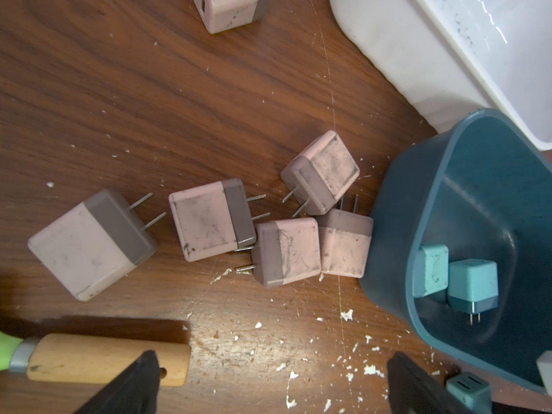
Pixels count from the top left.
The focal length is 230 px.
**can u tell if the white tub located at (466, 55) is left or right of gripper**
Right.

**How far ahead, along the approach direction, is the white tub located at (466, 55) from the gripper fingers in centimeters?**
12 centimetres.

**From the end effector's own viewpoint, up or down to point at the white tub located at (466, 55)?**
Up.

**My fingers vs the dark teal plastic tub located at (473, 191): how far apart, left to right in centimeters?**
Right 21 centimetres.

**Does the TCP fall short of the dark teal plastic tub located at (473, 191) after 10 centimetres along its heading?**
Yep.

